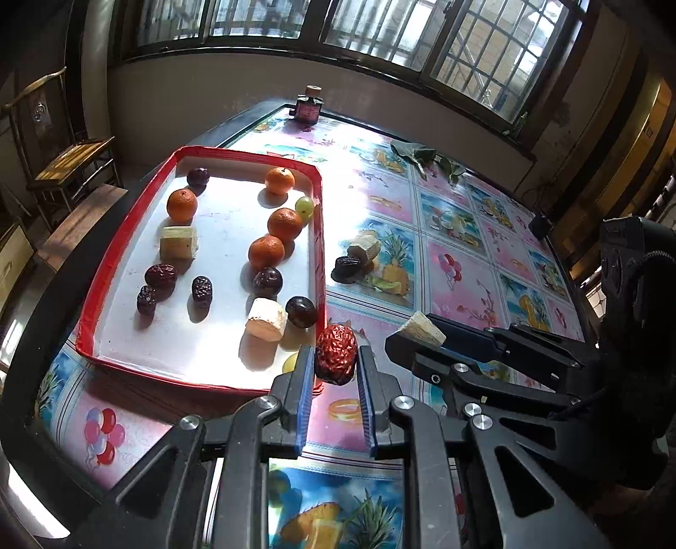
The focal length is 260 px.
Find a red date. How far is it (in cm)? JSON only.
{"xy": [336, 343], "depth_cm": 11.9}
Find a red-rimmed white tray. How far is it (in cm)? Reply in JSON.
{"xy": [181, 347], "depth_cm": 17.9}
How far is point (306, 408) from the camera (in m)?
0.083
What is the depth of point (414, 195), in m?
0.422
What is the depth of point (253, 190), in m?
0.307
